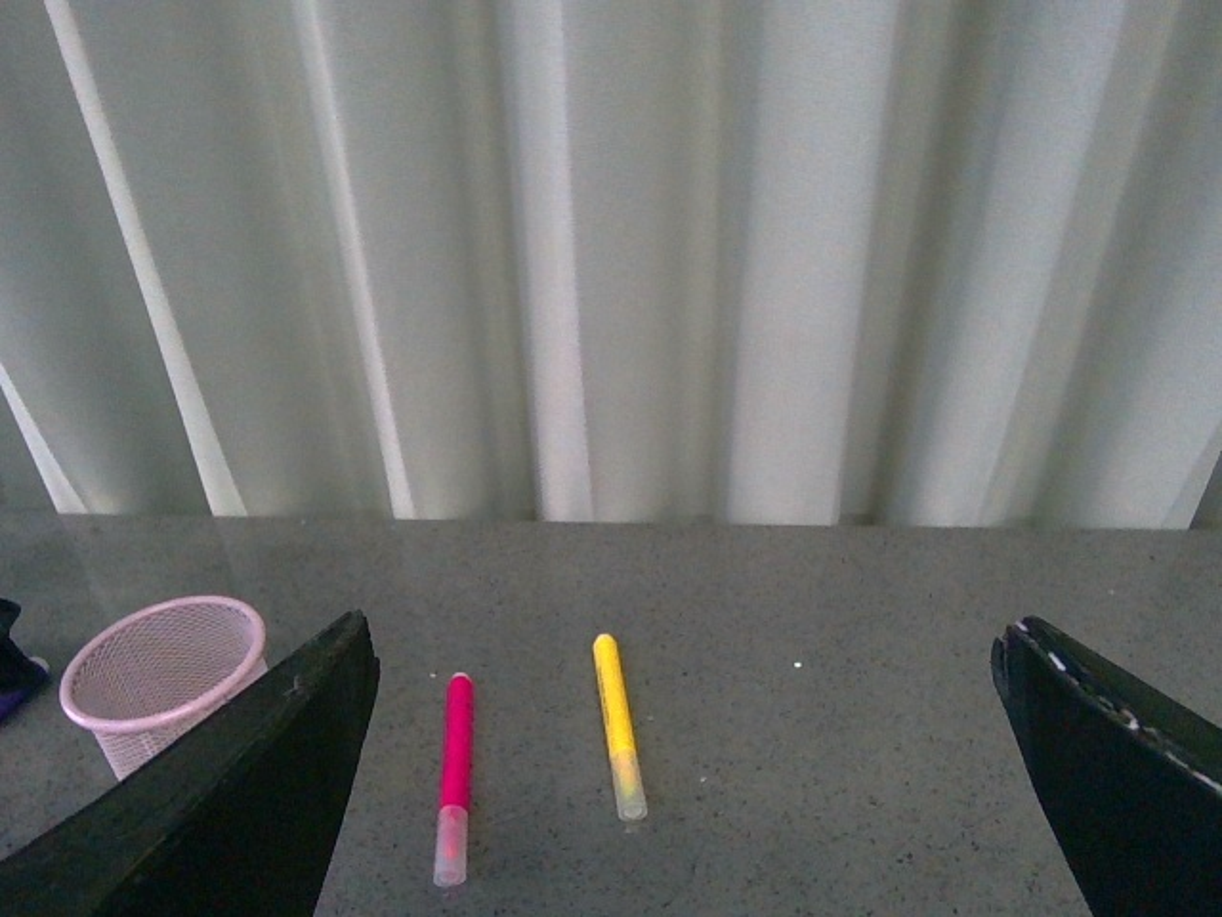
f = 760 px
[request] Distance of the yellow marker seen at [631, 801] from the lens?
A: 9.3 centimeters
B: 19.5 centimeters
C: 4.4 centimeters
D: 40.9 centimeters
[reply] D
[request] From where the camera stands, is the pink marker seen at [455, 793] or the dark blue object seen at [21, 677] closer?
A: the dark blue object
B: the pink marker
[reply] B
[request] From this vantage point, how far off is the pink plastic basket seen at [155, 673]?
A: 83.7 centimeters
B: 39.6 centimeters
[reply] B
